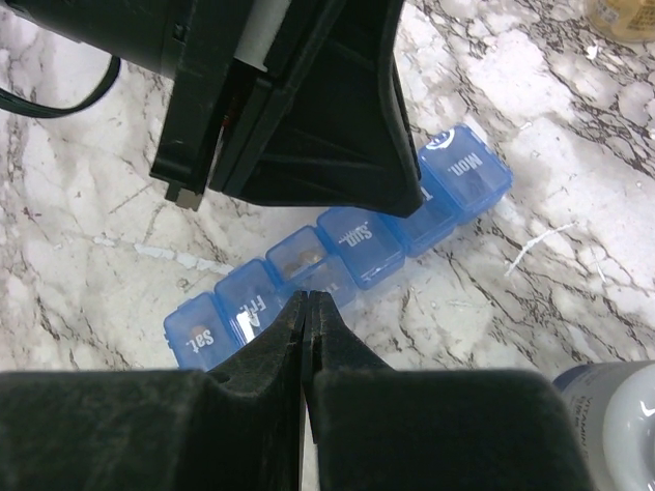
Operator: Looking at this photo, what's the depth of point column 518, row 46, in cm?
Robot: 22.4 cm
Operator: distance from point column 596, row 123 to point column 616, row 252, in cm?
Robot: 6.8 cm
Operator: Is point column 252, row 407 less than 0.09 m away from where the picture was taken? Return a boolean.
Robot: true
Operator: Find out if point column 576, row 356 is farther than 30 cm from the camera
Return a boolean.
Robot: false
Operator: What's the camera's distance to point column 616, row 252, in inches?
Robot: 7.2 in
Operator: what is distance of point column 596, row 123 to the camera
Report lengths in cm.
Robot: 20.4 cm
